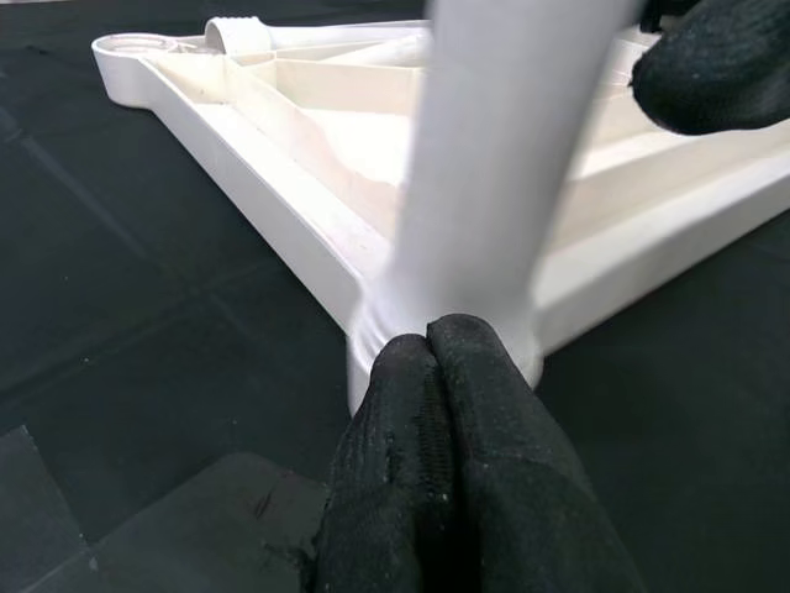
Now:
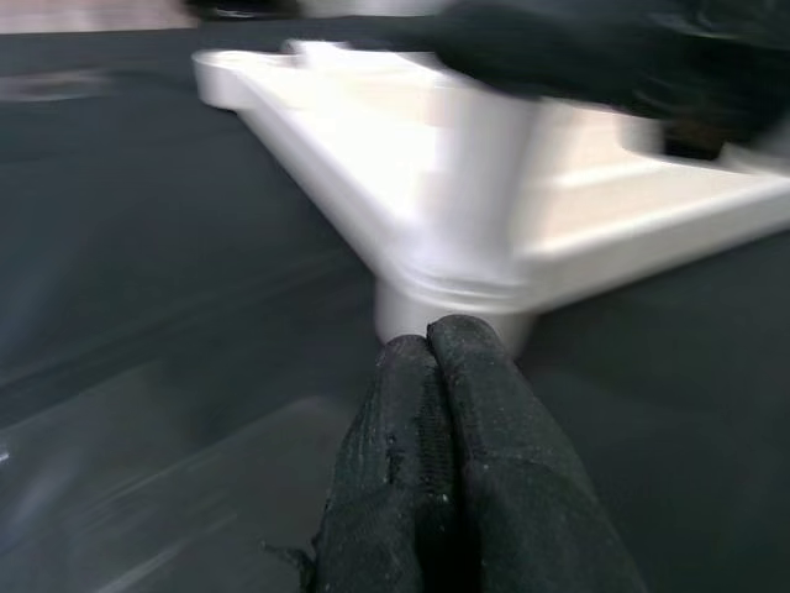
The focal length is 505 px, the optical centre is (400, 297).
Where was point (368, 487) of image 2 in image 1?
on the gripper
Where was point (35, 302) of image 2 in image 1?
out of view
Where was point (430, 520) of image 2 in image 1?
on the gripper
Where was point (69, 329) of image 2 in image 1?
out of view
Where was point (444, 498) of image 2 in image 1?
on the gripper
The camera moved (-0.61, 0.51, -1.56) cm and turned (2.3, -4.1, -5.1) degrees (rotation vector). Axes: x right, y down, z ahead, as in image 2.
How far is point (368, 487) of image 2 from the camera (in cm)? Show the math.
Same point in image 1: it moves with the camera, so can't triangulate
Estimated depth ≈ 6.0 cm
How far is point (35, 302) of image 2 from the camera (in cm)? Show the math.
Same point in image 1: out of view, so can't triangulate
Estimated depth ≈ 23.0 cm
